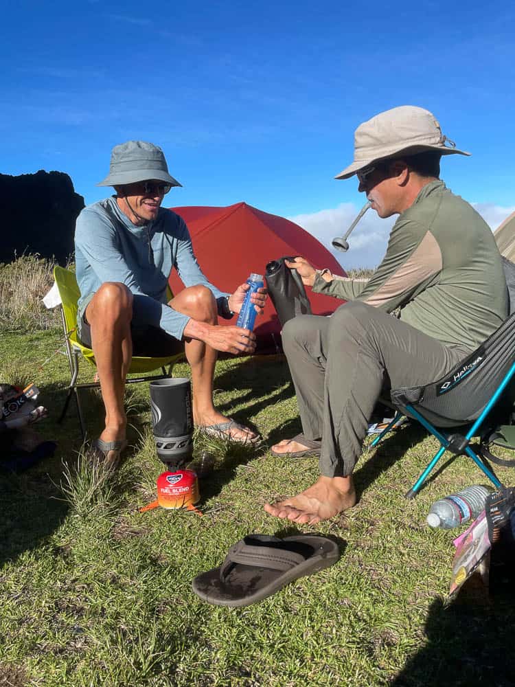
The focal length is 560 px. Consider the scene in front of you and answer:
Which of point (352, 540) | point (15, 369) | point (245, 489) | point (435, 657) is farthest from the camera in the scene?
point (15, 369)

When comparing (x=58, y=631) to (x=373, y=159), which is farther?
(x=373, y=159)

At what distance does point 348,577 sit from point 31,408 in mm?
1917

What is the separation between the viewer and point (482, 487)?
2.32 m

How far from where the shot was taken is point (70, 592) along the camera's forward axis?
5.86ft

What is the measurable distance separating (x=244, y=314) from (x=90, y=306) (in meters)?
0.76

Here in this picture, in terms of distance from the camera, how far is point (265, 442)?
10.2ft

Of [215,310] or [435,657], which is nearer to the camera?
[435,657]

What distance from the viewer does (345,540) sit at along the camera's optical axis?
6.81 ft

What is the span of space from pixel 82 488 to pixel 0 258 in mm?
44758

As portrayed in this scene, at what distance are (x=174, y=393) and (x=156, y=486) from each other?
1.42ft

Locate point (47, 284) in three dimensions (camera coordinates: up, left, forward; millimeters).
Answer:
(970, 3464, 9320)

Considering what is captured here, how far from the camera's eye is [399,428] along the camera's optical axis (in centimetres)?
328

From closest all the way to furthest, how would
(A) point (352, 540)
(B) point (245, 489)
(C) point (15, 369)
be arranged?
1. (A) point (352, 540)
2. (B) point (245, 489)
3. (C) point (15, 369)

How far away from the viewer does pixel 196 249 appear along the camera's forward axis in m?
4.90

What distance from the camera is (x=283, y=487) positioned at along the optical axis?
2.56m

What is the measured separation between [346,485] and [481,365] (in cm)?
70

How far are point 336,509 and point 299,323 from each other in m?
0.84

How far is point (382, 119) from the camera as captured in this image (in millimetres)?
2188

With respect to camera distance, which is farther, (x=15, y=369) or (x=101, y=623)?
(x=15, y=369)

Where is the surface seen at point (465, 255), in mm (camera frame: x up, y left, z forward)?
(336, -792, 2152)

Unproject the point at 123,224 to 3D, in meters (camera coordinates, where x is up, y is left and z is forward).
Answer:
(0.67, 0.75, 3.16)

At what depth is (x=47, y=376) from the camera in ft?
15.4
